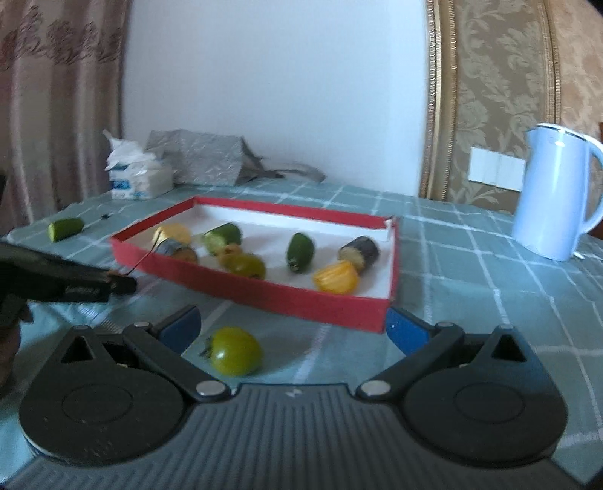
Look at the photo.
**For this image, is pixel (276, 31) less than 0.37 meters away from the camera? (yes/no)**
no

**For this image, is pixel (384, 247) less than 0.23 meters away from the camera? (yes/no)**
no

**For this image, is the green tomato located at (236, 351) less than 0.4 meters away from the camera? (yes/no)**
yes

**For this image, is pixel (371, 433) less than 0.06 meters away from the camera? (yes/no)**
yes

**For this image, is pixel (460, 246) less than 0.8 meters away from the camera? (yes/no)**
yes

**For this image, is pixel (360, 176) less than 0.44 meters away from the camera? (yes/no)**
no

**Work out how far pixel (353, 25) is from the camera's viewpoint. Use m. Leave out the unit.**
0.648

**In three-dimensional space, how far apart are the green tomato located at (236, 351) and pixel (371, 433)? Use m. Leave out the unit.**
0.134

